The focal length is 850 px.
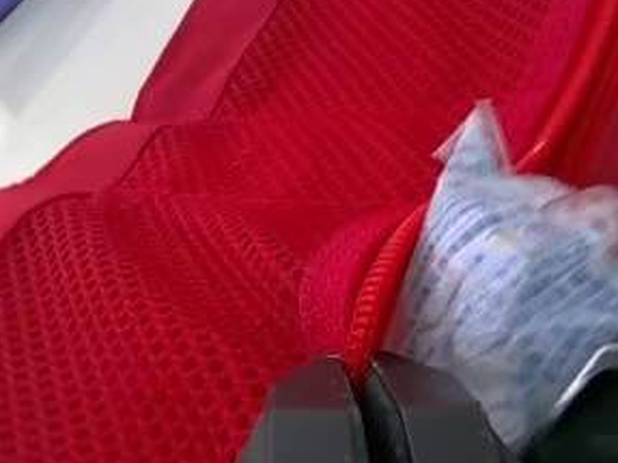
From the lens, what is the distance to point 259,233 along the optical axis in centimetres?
14.9

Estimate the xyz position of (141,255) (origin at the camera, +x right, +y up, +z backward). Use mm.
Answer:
(-30, -4, -151)

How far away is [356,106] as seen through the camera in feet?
0.571

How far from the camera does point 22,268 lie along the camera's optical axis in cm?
16.0

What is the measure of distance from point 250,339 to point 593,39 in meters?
0.083

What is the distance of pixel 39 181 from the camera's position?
0.652 ft

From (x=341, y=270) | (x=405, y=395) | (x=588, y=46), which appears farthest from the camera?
(x=588, y=46)

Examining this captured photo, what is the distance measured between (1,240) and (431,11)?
0.101 meters

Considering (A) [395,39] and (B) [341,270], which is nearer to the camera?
(B) [341,270]

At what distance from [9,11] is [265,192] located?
32.7 centimetres

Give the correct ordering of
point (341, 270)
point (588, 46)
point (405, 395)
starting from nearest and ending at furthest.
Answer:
point (405, 395) → point (341, 270) → point (588, 46)

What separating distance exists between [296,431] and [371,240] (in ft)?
0.158

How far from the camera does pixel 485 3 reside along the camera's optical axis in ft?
0.578

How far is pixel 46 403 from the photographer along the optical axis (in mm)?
129

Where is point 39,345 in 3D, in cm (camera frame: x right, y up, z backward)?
(-4.6, -1.9, -14.1)

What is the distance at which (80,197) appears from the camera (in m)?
0.176

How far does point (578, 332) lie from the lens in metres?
0.096

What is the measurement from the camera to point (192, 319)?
5.23 inches

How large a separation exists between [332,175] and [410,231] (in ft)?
0.180

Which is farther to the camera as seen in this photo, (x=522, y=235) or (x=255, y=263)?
(x=255, y=263)

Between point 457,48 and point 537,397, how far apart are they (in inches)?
3.75

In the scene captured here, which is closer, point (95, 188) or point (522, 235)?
point (522, 235)

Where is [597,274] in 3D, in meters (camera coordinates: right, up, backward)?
(0.034, -0.005, -0.100)
